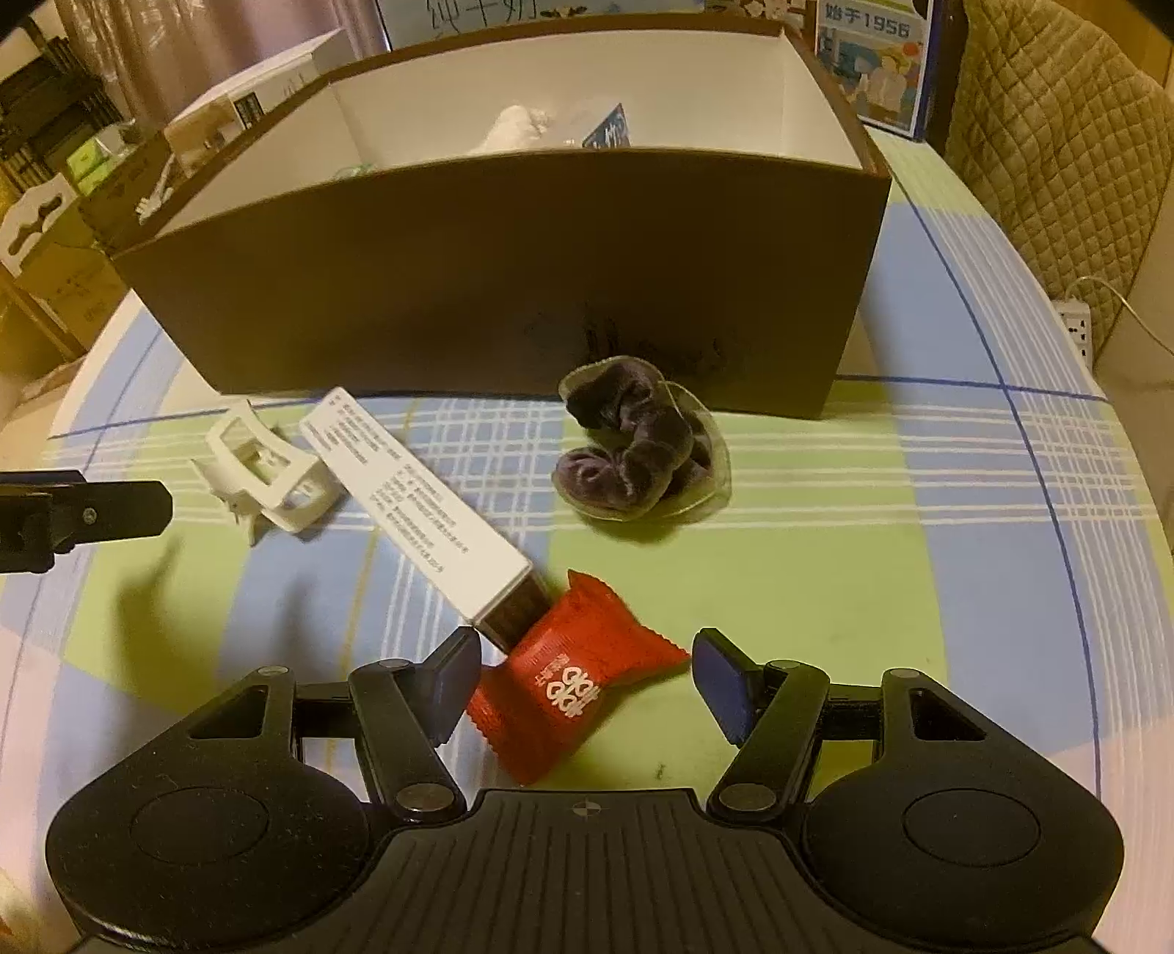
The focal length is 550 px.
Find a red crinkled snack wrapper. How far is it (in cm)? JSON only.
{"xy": [536, 704], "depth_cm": 16.1}
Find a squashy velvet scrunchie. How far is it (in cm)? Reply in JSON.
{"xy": [654, 459], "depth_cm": 18.1}
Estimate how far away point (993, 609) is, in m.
0.168
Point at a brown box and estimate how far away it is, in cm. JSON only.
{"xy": [711, 249], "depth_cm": 15.7}
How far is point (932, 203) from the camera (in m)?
0.297
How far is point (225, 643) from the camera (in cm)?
20.2
